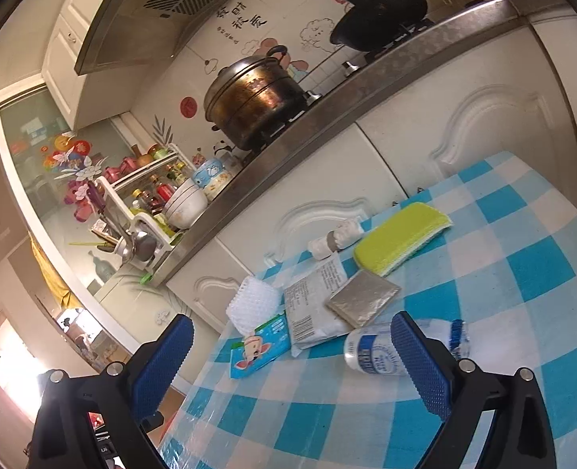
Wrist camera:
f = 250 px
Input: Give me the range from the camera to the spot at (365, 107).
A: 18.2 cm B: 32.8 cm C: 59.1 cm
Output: B
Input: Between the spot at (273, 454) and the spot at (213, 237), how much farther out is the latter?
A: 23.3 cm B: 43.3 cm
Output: B
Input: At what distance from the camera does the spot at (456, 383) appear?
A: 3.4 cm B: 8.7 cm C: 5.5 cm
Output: C
